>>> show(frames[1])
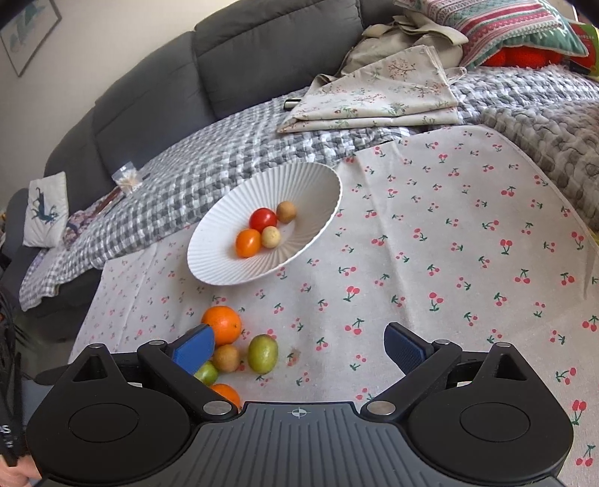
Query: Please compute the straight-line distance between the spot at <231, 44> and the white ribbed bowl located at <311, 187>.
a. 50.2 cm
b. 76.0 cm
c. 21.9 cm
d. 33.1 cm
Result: b
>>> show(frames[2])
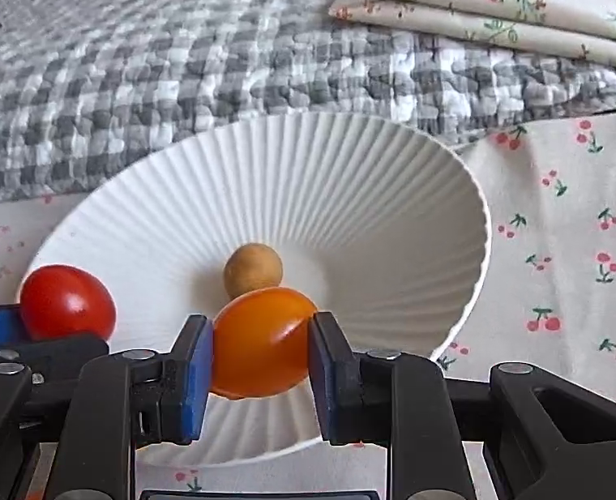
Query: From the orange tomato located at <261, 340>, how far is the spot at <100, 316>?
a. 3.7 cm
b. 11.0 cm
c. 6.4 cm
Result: b
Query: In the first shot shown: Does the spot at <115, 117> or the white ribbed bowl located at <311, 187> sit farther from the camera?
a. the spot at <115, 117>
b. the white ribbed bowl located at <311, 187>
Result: a
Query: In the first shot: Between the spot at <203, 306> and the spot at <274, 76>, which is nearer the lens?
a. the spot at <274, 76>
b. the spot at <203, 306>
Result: b
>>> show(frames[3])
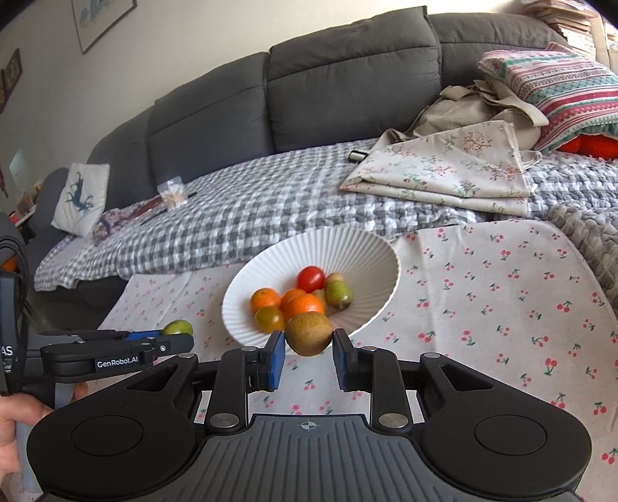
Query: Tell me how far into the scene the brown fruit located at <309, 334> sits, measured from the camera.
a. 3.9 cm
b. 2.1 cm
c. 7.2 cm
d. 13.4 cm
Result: d
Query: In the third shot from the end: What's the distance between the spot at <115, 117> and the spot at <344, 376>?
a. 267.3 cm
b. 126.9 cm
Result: b
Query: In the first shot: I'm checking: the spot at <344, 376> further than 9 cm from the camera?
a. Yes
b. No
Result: a
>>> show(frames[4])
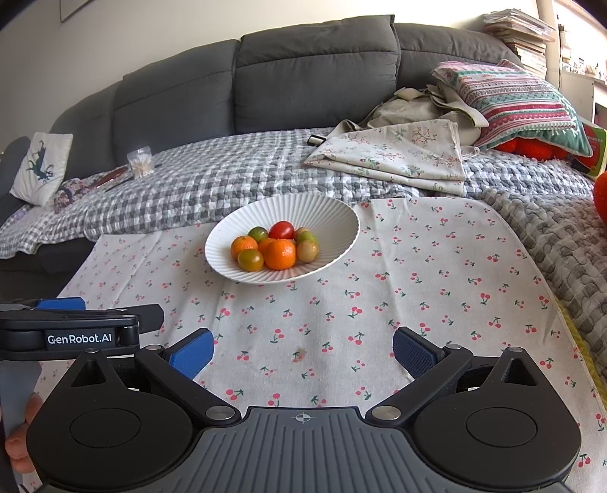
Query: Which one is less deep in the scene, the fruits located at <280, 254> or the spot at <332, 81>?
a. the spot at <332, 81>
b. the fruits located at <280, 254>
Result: b
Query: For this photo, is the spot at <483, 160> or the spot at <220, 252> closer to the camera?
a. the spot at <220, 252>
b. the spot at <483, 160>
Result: a
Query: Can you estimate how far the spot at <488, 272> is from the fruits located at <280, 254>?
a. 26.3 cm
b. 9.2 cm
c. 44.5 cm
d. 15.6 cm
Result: a
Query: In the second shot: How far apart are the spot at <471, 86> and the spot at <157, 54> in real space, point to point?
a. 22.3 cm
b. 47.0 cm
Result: a
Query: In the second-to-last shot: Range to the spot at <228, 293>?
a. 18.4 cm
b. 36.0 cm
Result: b
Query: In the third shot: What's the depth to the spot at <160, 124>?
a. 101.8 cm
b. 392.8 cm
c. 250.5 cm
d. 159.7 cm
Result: a
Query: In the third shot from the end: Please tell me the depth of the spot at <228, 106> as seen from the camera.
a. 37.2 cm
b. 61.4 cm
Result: a
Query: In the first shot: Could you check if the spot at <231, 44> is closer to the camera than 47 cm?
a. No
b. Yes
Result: a
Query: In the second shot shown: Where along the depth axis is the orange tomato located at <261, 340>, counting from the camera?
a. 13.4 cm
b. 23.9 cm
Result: a
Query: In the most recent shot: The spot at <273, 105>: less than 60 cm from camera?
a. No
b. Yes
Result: a
